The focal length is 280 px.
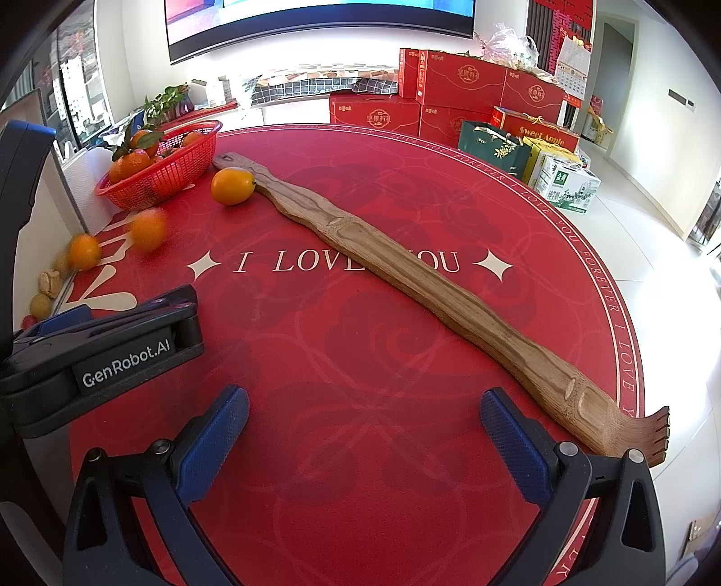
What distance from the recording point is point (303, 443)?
103mm

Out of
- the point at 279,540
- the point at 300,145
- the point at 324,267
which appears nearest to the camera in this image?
the point at 279,540

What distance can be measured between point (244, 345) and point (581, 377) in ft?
0.575

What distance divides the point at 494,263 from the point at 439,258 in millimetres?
39

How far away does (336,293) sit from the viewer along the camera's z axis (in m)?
0.150

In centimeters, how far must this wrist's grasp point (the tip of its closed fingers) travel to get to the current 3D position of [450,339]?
4.7

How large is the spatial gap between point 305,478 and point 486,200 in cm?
24.2

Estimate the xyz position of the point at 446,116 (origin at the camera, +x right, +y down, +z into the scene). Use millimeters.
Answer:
(393, -898, 1037)

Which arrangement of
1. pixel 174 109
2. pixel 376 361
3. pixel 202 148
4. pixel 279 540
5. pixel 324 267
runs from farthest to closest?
pixel 174 109 > pixel 202 148 > pixel 324 267 > pixel 376 361 > pixel 279 540

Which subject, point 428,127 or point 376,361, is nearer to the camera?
point 376,361

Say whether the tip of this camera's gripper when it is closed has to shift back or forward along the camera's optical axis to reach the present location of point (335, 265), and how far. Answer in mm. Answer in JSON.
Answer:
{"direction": "forward", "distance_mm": 33}

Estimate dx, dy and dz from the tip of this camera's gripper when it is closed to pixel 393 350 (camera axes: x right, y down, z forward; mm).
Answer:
(13, -17, 0)

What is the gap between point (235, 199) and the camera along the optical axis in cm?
19.4

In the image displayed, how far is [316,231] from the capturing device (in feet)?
0.576

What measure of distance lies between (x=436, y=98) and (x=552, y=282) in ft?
4.124

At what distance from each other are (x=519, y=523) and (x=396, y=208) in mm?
210

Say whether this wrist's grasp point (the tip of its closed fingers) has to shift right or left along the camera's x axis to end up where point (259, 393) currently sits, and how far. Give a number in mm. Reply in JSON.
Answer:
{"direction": "left", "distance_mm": 48}

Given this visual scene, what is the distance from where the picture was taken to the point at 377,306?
0.145 m

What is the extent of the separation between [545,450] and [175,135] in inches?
17.26

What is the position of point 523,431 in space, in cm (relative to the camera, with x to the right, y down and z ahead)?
(5.3, 4.0, 7.4)

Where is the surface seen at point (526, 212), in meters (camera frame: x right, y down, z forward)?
(0.146, -0.086, 0.208)

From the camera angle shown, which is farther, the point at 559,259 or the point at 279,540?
the point at 559,259

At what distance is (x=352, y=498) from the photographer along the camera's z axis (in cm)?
9.0

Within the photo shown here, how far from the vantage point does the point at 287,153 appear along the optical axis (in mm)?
272

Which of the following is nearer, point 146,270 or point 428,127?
point 146,270

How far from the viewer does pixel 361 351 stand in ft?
0.424

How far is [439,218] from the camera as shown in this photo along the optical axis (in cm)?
19.4
